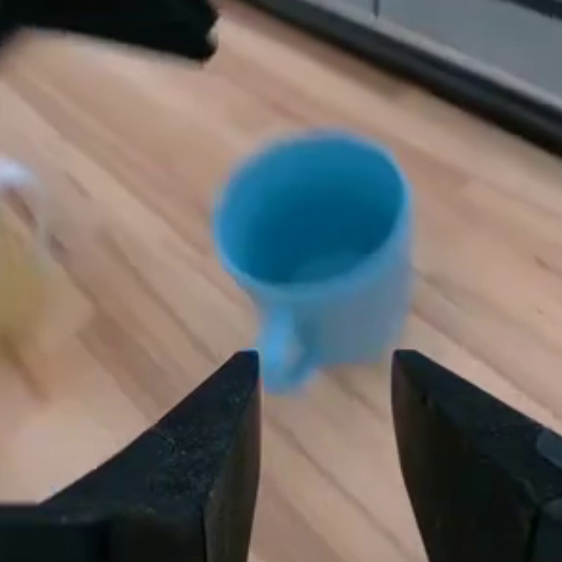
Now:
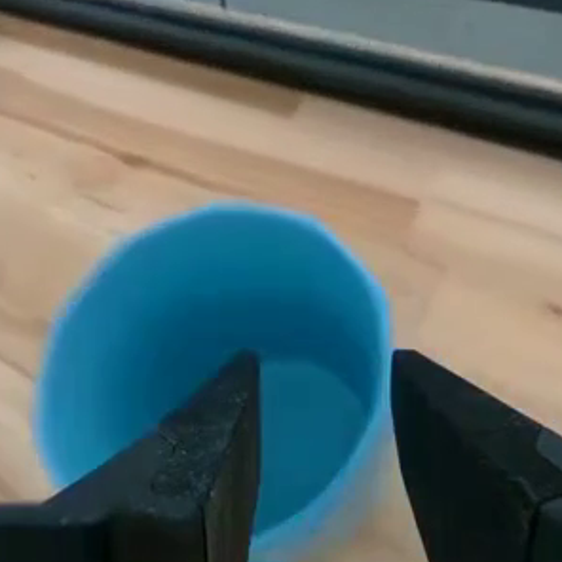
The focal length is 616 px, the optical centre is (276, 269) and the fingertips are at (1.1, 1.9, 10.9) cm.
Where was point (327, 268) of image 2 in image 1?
[390, 189]
